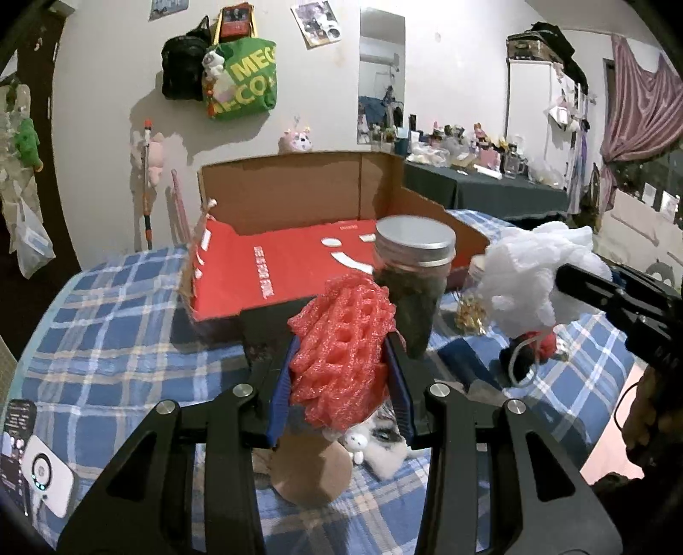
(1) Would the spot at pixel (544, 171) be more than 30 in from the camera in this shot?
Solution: yes
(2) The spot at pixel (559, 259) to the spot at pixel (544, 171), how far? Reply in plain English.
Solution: Roughly 64.5 in.
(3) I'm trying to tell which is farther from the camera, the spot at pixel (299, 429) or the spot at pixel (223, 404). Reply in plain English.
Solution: The spot at pixel (299, 429) is further.
